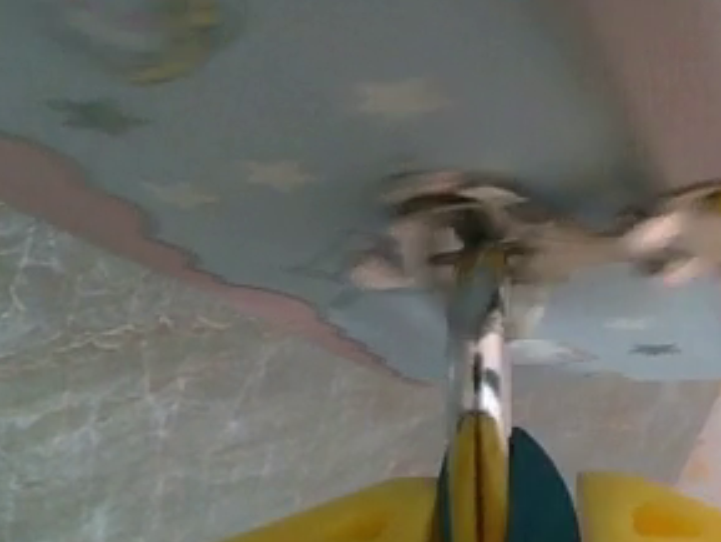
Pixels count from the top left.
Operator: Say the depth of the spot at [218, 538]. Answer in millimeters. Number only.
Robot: 258
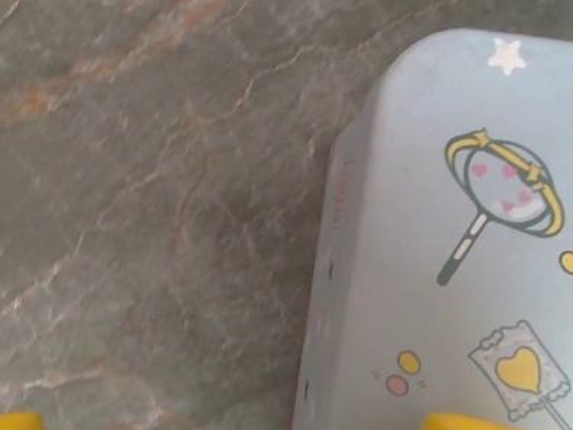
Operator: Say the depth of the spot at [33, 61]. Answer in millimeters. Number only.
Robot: 164
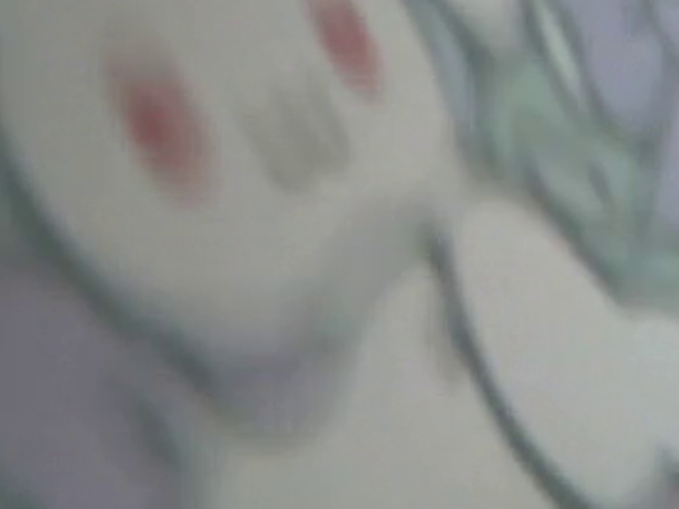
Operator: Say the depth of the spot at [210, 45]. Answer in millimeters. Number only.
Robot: 47
